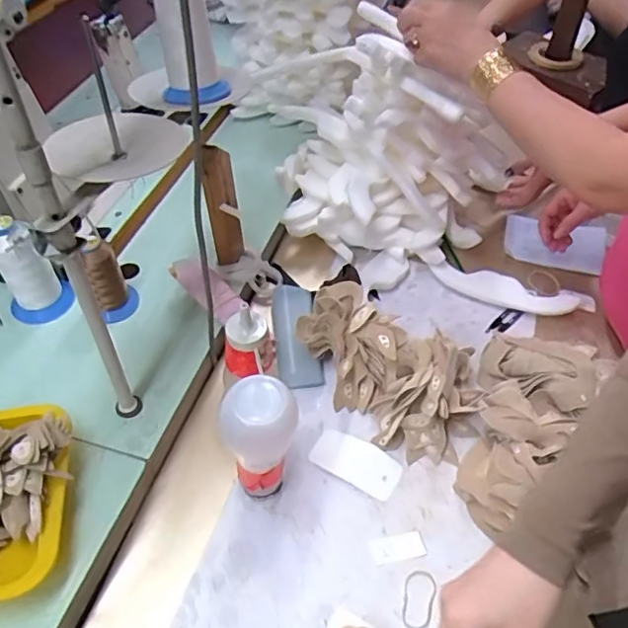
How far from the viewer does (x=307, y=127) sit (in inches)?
40.40

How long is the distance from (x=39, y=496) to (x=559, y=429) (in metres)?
0.52

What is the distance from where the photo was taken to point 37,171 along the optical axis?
1.416 ft

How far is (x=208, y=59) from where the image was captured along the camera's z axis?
66.0 centimetres

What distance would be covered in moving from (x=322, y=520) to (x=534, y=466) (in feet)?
0.73

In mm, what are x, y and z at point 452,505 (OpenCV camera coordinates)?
(148, 204, 616)

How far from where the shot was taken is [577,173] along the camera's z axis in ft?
1.74

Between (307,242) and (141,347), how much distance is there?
0.952 feet

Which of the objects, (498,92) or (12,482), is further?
(498,92)

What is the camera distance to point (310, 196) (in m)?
0.83

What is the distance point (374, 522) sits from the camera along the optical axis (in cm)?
60.1

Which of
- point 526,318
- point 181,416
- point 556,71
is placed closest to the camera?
point 181,416

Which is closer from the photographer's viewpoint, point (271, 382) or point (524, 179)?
point (271, 382)

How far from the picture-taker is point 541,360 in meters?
0.69

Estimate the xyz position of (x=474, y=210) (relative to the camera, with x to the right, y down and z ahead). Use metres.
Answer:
(0.258, -0.166, 0.928)

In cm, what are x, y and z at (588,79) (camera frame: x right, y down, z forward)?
(54.1, -46.3, 113.8)

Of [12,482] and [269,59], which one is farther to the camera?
[269,59]

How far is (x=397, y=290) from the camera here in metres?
0.81

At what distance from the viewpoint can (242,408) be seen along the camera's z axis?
0.49 metres

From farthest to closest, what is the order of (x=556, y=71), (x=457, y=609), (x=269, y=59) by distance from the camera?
(x=556, y=71)
(x=269, y=59)
(x=457, y=609)

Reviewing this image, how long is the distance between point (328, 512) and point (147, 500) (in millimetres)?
195

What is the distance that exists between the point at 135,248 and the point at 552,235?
0.58 m

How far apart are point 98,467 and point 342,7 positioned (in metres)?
0.74
